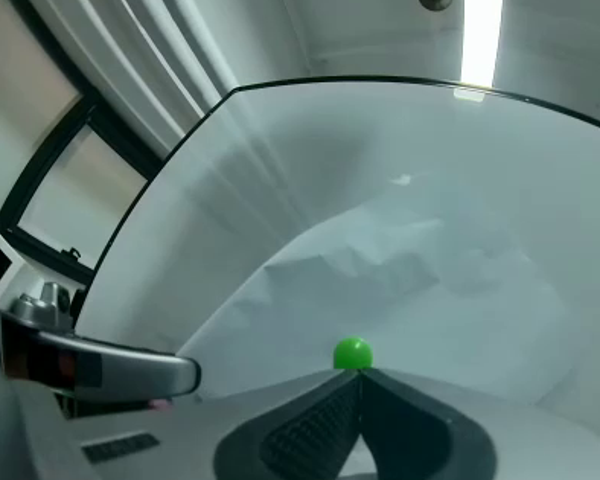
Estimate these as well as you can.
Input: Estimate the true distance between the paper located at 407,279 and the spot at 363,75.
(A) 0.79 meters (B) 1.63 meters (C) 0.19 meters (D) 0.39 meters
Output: D
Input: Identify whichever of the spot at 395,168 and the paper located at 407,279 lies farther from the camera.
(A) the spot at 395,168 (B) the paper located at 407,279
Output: A
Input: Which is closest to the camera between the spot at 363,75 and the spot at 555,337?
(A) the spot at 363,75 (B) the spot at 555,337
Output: B
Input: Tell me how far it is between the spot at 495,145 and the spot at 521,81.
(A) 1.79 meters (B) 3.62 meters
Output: A
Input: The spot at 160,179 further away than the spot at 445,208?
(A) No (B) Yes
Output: B
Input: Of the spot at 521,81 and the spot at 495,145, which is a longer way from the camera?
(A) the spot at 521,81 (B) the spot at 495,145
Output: A
